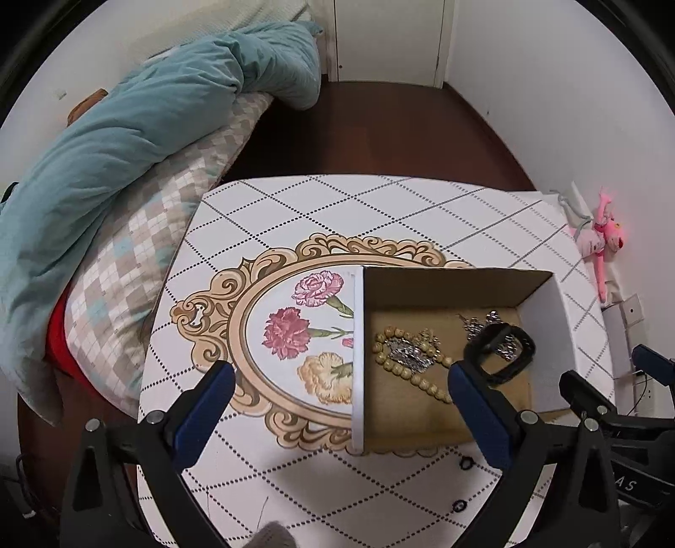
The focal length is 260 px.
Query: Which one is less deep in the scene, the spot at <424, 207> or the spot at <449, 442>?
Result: spot at <449, 442>
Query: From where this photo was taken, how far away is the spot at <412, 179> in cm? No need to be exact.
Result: 32
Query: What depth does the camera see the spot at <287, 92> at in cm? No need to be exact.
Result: 66
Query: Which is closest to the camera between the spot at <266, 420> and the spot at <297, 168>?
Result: spot at <266, 420>
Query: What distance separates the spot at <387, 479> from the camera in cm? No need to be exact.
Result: 17
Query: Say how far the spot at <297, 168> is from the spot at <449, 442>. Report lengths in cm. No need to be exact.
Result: 112
